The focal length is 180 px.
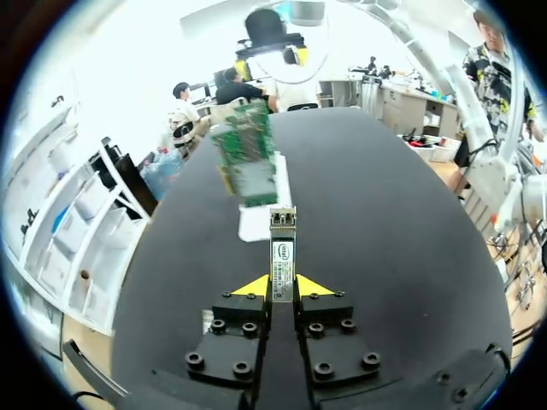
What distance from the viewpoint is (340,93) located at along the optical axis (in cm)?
235.1

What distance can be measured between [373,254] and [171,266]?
30.8 cm

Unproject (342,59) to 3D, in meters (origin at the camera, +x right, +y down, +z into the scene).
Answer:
(0.897, -2.230, 1.872)

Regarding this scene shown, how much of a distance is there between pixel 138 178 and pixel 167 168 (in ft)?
1.281

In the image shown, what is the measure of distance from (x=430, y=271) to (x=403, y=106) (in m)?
1.979

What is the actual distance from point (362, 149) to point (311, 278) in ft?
1.144

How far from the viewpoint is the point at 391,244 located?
0.216 m

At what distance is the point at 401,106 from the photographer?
1352mm

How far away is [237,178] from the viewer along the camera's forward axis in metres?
0.226

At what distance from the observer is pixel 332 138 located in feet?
1.513

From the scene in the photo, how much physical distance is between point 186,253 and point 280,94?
155.0 cm

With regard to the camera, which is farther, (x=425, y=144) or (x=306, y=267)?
(x=425, y=144)

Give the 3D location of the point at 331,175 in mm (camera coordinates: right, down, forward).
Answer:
(98, -67, 345)

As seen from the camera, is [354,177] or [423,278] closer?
[423,278]

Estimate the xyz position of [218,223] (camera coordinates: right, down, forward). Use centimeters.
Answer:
(-11.1, 2.5, 30.0)

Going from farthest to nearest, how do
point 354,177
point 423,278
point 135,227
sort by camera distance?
point 135,227 > point 354,177 > point 423,278

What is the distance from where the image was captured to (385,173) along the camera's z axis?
0.324m

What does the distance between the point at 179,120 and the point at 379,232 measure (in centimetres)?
239.3

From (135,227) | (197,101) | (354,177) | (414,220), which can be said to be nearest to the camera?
(414,220)

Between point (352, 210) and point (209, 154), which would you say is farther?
point (209, 154)

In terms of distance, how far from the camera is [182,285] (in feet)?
0.724

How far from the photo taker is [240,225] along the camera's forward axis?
0.288 meters

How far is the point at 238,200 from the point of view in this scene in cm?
33.5
